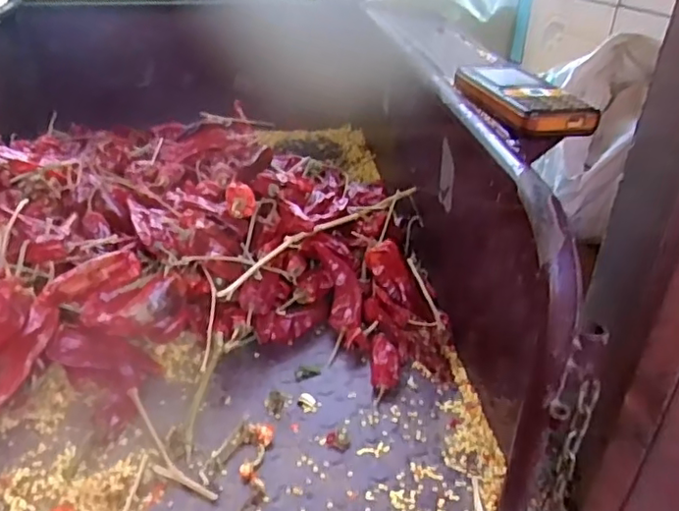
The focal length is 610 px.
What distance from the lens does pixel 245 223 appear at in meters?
0.607

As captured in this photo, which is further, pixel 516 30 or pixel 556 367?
pixel 516 30

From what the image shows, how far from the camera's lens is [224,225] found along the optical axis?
604 mm

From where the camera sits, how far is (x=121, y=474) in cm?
44.1

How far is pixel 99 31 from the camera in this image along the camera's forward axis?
0.927 meters

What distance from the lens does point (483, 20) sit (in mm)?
1649

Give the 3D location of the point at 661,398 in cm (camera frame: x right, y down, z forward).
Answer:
(34.3, 15.2, 64.6)

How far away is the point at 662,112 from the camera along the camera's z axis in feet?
2.232

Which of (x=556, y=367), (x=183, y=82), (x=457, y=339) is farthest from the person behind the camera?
(x=183, y=82)

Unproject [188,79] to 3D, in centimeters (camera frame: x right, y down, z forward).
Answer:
(-24.3, -28.4, 97.7)

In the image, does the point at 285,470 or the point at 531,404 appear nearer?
the point at 531,404

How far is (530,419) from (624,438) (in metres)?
0.412

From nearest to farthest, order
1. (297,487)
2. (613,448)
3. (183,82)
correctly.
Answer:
(297,487)
(613,448)
(183,82)

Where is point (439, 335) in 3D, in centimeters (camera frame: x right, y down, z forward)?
(9.0, 7.2, 54.8)

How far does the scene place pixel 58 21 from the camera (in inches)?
35.53

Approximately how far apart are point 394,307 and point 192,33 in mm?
624

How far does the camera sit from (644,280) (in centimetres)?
67.8

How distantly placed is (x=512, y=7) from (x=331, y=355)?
1382 millimetres

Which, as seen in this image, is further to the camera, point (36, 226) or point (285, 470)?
point (36, 226)

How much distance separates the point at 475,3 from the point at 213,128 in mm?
1176

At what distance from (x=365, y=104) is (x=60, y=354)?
681 millimetres

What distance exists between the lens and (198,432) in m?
0.474

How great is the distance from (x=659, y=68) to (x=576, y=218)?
35.0 centimetres
